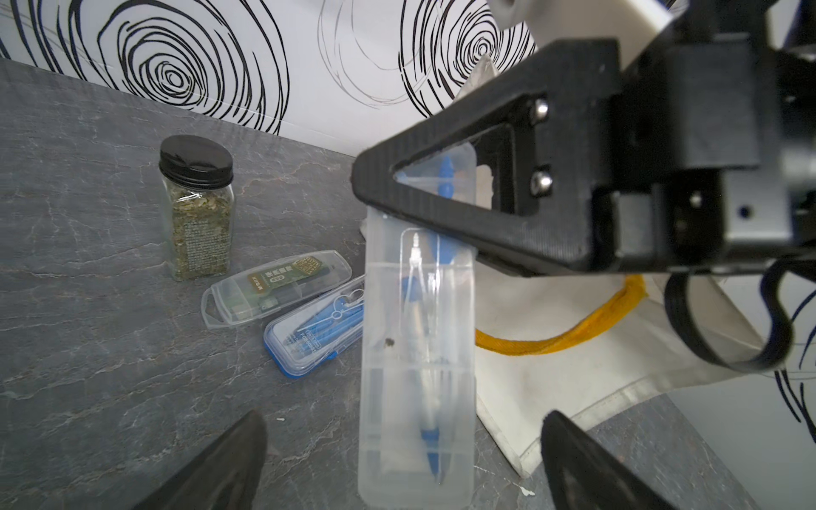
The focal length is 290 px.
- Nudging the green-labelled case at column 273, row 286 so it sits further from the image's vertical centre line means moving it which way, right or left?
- left
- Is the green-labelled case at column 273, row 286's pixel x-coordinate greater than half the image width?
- no
